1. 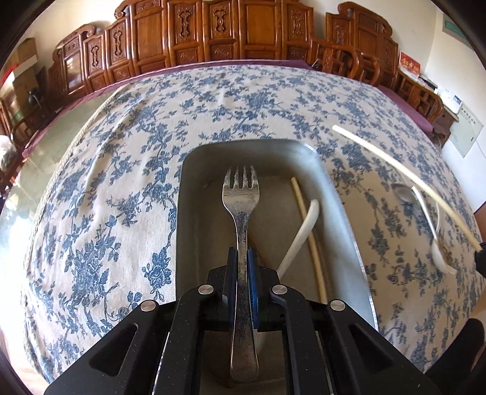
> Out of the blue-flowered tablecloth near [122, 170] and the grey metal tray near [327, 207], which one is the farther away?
the blue-flowered tablecloth
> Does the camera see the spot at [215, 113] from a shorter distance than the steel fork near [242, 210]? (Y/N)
N
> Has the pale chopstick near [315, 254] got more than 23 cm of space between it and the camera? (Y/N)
N
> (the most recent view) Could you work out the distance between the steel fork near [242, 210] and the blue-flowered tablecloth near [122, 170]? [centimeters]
about 19.6 cm
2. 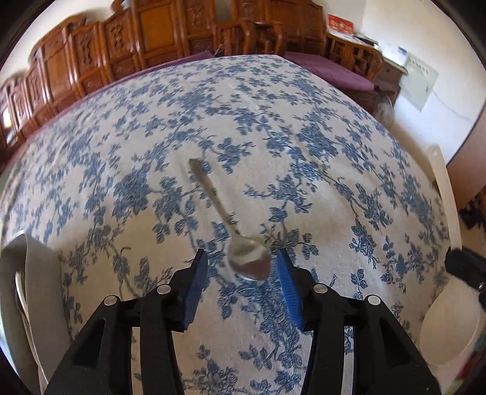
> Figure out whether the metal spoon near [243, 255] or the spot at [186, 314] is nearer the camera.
the spot at [186, 314]
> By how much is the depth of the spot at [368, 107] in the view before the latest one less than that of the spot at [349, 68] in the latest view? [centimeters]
45.0 cm
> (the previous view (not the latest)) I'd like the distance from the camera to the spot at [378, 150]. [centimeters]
about 25.9 cm
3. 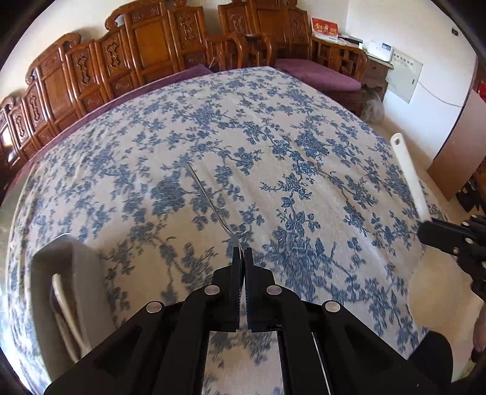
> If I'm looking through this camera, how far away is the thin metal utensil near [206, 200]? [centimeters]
about 22.4 cm
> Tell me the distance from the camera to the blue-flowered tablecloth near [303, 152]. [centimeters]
about 26.9 cm
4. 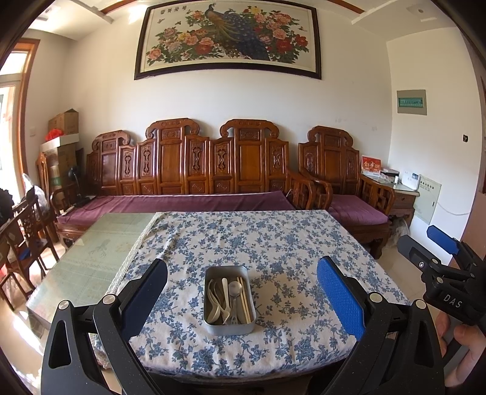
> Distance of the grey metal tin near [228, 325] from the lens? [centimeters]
about 35.4 cm
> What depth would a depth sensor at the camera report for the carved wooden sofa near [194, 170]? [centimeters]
about 159.2 cm
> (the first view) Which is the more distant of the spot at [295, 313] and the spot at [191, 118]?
the spot at [191, 118]
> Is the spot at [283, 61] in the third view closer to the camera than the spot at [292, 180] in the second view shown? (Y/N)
N
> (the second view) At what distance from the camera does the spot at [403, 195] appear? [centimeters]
about 18.0 cm
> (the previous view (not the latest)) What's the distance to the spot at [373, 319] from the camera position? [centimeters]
about 13.6 cm
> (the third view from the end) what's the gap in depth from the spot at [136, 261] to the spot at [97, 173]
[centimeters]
about 5.3 cm
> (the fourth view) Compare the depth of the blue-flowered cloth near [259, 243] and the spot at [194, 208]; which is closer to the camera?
the blue-flowered cloth near [259, 243]
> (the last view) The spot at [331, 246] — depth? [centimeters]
about 72.7 cm
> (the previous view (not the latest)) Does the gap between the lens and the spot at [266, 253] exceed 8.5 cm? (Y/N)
Y
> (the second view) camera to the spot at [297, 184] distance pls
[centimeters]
about 18.2 cm
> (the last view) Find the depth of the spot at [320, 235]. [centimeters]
about 80.8 cm
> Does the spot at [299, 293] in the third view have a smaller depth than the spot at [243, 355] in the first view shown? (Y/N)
N
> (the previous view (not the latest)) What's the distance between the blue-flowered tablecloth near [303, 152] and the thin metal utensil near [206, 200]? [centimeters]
about 16.4 cm
